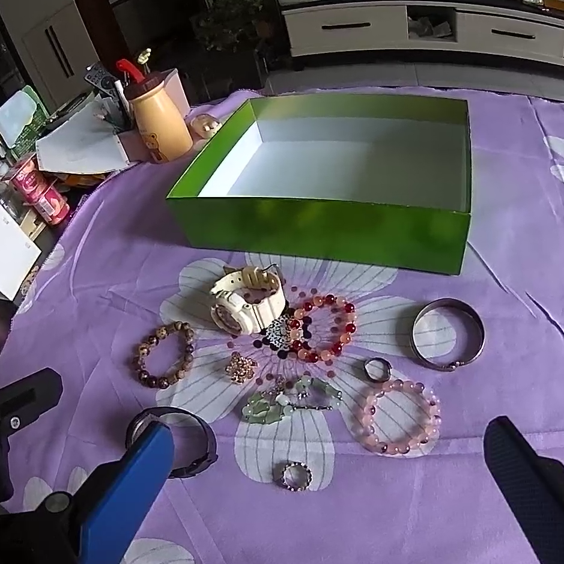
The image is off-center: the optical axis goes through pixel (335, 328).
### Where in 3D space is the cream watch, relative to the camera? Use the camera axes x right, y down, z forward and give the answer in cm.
[-7.2, 0.1, 28.1]

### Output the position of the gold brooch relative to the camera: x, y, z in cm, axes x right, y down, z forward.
[-7.1, 4.2, 28.6]

